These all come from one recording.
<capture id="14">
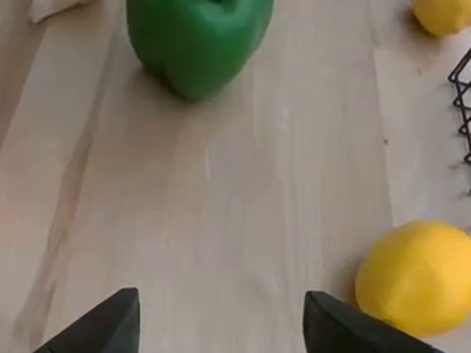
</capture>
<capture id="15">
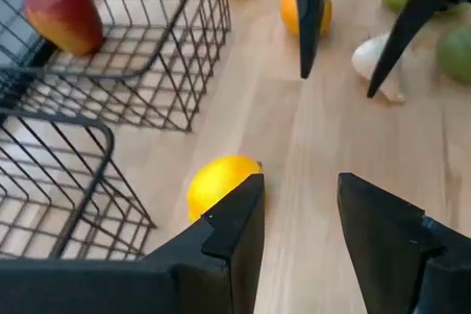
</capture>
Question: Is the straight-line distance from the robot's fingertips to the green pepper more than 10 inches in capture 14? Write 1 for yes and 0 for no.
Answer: 0

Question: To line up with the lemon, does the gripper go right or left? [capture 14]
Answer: right

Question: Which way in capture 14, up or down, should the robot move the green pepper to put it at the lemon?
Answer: down

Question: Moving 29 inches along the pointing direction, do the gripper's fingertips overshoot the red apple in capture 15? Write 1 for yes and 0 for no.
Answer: 1

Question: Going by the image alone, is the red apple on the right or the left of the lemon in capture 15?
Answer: left

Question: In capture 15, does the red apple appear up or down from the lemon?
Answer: up

